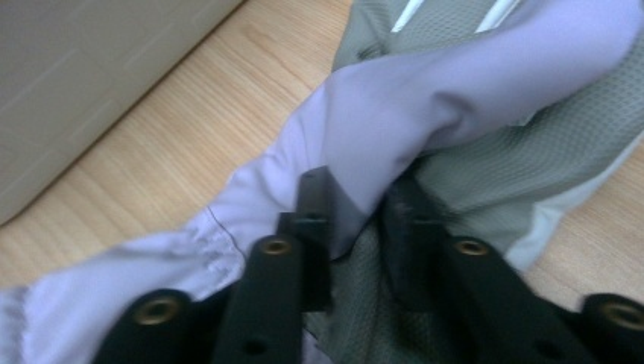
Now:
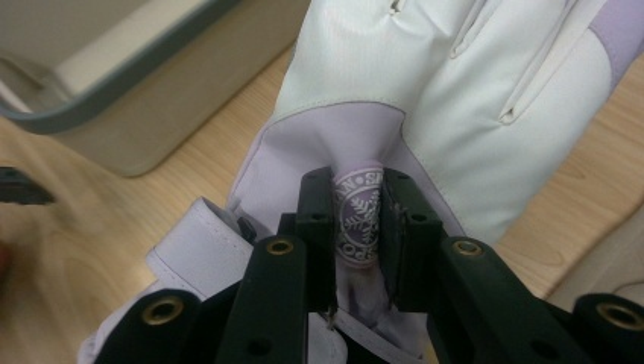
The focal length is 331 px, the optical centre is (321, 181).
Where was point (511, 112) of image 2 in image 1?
out of view
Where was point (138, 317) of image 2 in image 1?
on the gripper
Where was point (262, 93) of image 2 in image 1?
[208, 73]
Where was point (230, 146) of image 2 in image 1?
[147, 172]
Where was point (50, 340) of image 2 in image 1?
out of view
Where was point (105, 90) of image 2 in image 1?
out of view
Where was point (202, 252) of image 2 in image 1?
out of view
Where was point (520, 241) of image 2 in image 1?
out of view
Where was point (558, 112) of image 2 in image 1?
out of view
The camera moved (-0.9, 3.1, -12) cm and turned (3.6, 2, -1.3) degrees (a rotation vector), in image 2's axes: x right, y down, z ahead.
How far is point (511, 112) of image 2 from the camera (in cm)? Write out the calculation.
In image 1: out of view, so can't triangulate
Estimated depth ~ 10.5 cm
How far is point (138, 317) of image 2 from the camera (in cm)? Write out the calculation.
In image 1: it moves with the camera, so can't triangulate
Estimated depth ~ 5.5 cm
